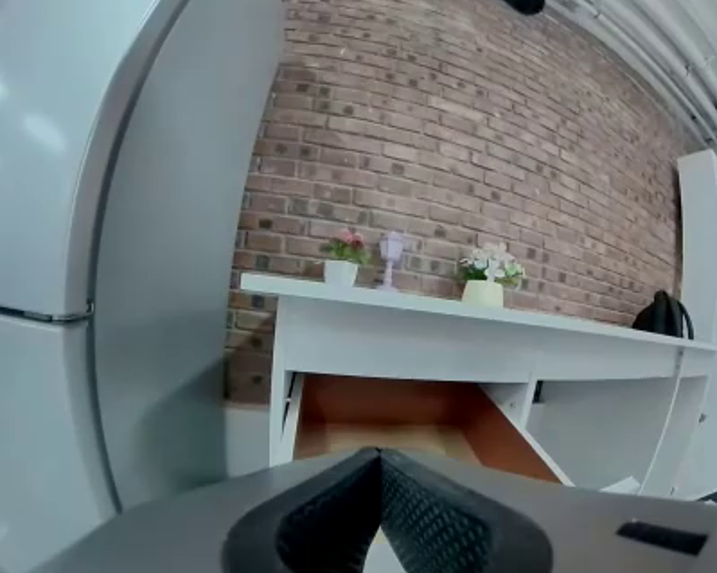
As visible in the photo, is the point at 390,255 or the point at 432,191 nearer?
the point at 390,255

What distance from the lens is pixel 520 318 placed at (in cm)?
23.4

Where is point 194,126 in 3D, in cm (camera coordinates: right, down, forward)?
(-27.6, -27.1, 39.9)

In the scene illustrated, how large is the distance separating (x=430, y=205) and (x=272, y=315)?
61.1 cm

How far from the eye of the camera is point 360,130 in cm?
84.3

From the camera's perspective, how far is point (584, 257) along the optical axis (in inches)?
37.97

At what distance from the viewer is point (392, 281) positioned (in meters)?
0.855

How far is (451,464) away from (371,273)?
768 mm

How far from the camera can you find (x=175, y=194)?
1.275ft

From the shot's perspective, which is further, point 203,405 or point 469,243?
point 469,243

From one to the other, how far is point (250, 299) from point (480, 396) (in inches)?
26.81

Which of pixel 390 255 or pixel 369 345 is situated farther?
pixel 390 255

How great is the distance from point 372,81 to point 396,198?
442mm

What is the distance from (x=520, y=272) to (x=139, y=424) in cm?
95.4

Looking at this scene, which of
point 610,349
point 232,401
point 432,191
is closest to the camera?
point 610,349

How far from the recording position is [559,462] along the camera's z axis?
2.182 ft

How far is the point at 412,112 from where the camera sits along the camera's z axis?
34.03 inches

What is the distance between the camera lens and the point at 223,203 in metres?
0.608

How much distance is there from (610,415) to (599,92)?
1.636 meters

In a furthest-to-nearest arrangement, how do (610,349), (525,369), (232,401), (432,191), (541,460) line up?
(432,191) > (232,401) > (610,349) > (525,369) > (541,460)

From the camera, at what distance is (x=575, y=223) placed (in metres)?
0.957

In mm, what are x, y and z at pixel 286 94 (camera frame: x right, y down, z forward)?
(-245, -640, 814)

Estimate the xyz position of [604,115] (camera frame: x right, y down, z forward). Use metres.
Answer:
(1.267, -0.950, 1.007)
